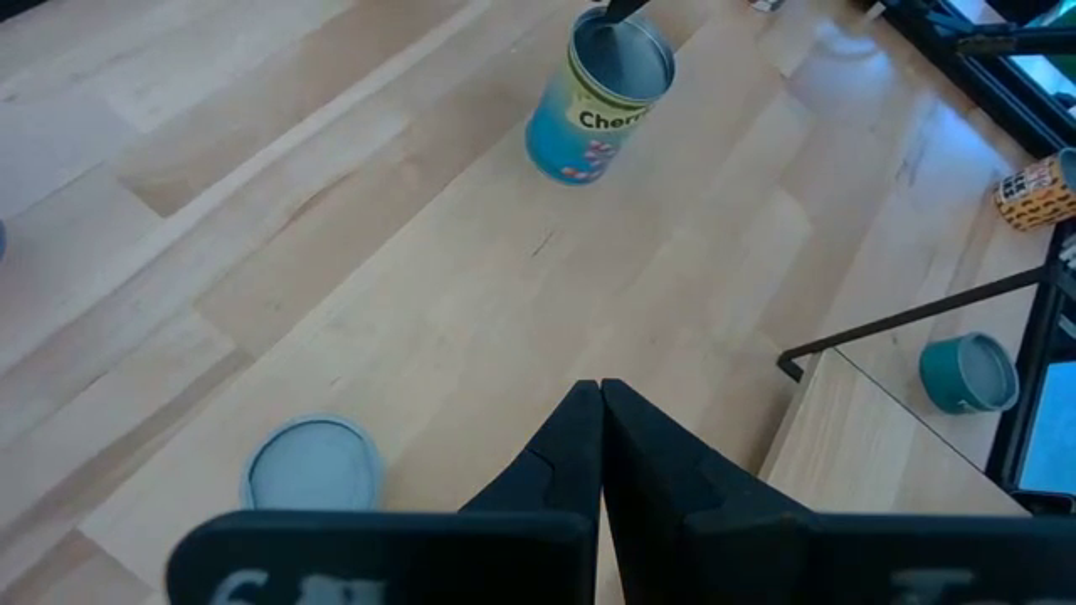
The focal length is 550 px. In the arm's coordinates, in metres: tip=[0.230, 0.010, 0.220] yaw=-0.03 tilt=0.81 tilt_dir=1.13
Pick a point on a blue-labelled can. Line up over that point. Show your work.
Blue-labelled can: at (611, 81)
Spot straight below the gripper: (407, 480)
Gap right in the picture: about 0.078 m
Gap up in the picture: about 0.212 m
Picture right, in the arm's axes = (cos(yaw), sin(yaw)) = (cos(-0.03), sin(-0.03)) = (1.000, -0.030)
Picture up, in the arm's axes = (-sin(yaw), cos(yaw)) = (0.030, 1.000)
Move = gap right * picture right + gap up * picture up = 0.078 * (1.000, -0.030) + 0.212 * (0.030, 1.000) = (0.084, 0.210) m
Target = tip + move = (0.230, 0.010) + (0.084, 0.210) = (0.314, 0.220) m
Length of the move = sqrt(0.084^2 + 0.210^2) = 0.226 m
Lined up to begin with (within 0.02 m)? 0.226 >= 0.02, so no
